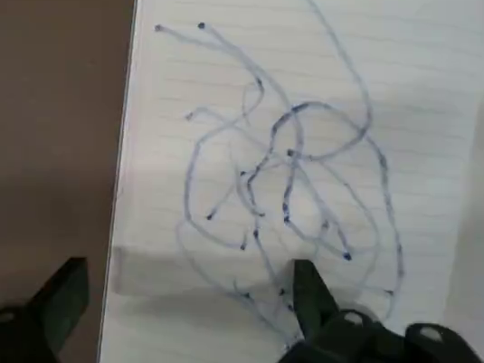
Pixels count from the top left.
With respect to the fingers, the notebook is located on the right.
